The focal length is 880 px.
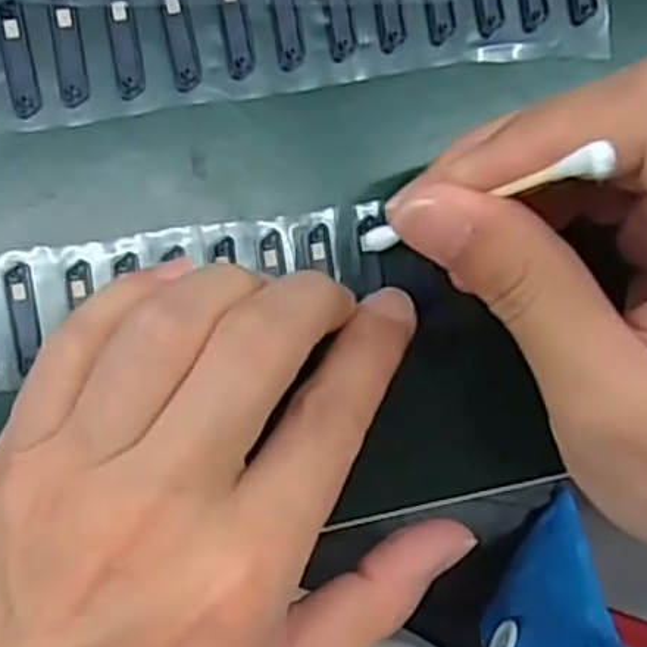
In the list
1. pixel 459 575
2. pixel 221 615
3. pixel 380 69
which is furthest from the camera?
pixel 459 575

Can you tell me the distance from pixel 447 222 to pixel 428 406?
0.221ft

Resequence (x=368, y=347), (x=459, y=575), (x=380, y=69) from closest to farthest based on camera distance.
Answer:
1. (x=368, y=347)
2. (x=380, y=69)
3. (x=459, y=575)

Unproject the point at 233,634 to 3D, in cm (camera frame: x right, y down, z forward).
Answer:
(-1.8, 6.2, 17.0)

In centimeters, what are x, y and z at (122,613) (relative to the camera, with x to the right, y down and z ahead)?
(-4.0, 5.8, 16.8)

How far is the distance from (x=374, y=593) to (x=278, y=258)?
3.48 inches

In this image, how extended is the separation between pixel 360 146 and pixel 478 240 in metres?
0.060

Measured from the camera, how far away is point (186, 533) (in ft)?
0.550

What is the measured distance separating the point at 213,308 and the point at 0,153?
76 millimetres

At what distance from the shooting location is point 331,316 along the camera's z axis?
20.0 cm

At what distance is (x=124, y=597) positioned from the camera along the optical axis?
16.8 cm

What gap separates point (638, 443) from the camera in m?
0.183

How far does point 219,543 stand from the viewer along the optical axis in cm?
16.9

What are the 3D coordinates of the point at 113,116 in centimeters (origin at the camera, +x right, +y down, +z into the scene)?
(-5.2, -5.1, 21.9)

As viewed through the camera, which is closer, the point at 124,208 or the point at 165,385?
the point at 165,385

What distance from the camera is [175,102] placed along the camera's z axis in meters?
0.223

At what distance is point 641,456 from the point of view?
18.4 centimetres

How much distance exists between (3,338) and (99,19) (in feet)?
0.269

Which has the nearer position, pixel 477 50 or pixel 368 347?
pixel 368 347

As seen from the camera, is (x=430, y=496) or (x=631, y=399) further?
(x=430, y=496)

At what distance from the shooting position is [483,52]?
0.788 ft

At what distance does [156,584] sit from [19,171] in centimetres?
10.8

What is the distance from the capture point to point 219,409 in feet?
0.571
